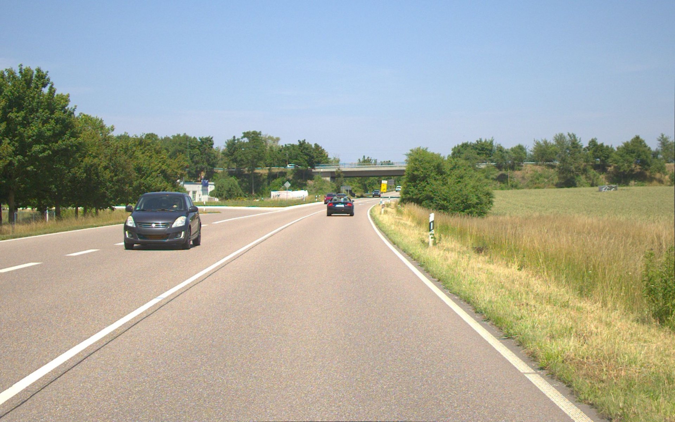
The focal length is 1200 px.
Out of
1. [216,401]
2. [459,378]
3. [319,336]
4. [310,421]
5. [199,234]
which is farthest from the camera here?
[199,234]

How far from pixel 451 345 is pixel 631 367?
2354mm

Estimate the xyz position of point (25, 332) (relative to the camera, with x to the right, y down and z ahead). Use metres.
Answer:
(-3.26, 1.32, 12.69)

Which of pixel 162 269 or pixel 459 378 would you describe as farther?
pixel 162 269

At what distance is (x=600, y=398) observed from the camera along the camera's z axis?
8.62 metres

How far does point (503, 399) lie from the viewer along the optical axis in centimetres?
893

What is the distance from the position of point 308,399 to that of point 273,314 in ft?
19.8

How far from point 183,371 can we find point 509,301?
6.59 metres

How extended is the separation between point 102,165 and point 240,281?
48.8m

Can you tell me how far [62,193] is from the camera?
2673 inches

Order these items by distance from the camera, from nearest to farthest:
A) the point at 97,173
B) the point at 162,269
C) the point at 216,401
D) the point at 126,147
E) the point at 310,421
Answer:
the point at 310,421
the point at 216,401
the point at 162,269
the point at 97,173
the point at 126,147

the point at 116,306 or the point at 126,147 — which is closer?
the point at 116,306

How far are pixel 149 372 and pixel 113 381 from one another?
0.52m

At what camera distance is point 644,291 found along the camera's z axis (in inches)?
652

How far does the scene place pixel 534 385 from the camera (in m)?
9.64

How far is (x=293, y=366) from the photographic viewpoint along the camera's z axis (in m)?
10.5

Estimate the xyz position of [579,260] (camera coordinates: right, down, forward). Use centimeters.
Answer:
(438, 96, 2162)

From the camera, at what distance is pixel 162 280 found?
19813 millimetres

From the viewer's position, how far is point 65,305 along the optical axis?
15.8 m

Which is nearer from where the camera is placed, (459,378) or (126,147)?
(459,378)

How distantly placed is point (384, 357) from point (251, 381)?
1.86m

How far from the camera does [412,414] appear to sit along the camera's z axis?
8361mm

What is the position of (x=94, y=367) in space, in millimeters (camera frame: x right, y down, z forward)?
(-2074, 1372, 10364)
